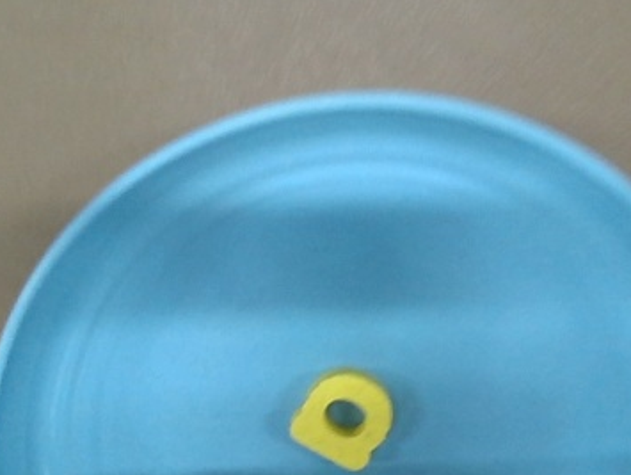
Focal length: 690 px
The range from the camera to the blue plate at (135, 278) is 17.6 cm.
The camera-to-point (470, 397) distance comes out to 18.4 cm.
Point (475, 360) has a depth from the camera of 18.3 cm.
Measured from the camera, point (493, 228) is 17.4 cm away.
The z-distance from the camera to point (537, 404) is 18.3 cm.
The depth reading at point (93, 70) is 18.3 cm.
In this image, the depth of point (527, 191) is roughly 16.9 cm.
